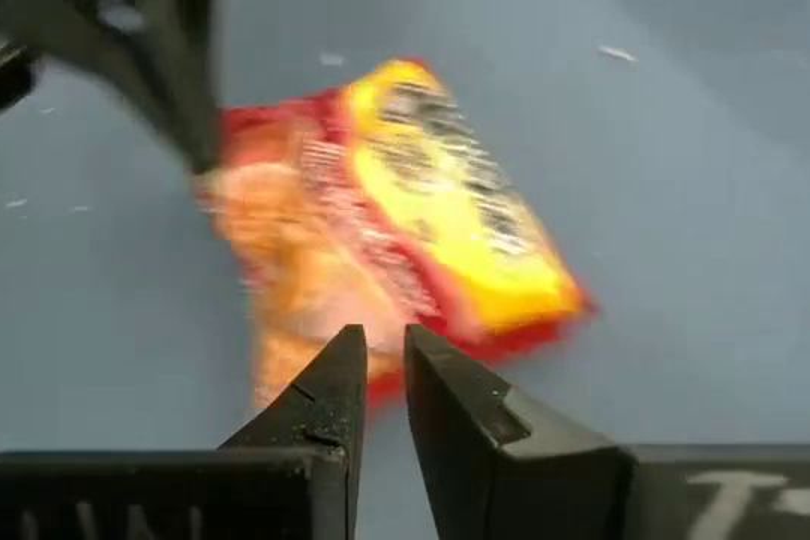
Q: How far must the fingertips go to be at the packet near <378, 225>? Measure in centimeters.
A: ~7cm
